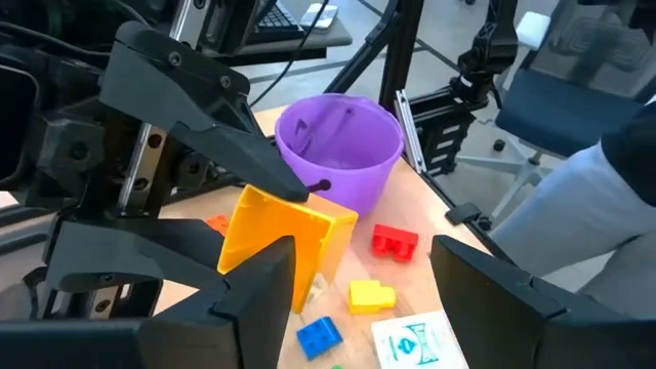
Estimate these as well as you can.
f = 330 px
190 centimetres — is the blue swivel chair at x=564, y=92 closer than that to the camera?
Yes
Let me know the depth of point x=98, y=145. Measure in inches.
5.3 inches
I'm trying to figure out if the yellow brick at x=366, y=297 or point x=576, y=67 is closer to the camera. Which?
The yellow brick at x=366, y=297
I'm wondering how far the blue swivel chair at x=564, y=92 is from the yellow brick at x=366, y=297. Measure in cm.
145.1 centimetres
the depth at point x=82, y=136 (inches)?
5.1 inches
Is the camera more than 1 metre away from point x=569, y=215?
No
